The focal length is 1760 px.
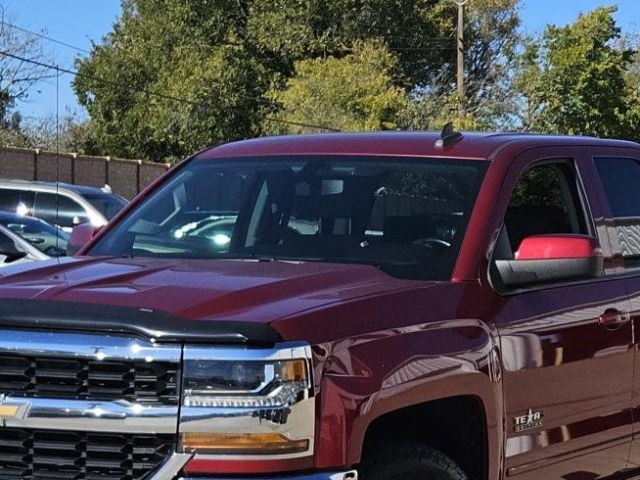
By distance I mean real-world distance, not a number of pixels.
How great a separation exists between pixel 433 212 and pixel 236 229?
0.84m

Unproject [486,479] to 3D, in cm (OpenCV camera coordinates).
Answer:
(64, 91, 669)

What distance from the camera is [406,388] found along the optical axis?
243 inches

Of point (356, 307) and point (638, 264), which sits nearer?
point (356, 307)

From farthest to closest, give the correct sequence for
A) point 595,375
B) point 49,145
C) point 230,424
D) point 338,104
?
1. point 49,145
2. point 338,104
3. point 595,375
4. point 230,424

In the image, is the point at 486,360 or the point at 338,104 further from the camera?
the point at 338,104

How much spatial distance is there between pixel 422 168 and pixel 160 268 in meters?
1.26

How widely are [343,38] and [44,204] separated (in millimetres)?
48995

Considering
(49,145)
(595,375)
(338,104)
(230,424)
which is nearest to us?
(230,424)

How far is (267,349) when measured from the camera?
227 inches

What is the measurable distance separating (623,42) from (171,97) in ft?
63.2

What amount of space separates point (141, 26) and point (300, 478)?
2807 inches

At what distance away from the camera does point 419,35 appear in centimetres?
7439

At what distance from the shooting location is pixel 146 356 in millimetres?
5768

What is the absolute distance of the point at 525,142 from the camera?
24.9 feet

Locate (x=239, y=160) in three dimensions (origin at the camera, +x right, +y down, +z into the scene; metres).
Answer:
(-0.35, -0.35, 7.77)

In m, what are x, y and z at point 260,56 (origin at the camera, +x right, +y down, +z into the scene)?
(-2.39, -7.42, 72.53)

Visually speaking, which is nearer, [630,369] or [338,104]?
[630,369]

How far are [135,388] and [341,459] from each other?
0.73 m

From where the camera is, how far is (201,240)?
24.2 feet

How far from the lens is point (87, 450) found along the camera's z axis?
5.88 m

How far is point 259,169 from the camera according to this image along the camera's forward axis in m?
7.64

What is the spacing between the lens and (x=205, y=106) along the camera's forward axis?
70.6 metres
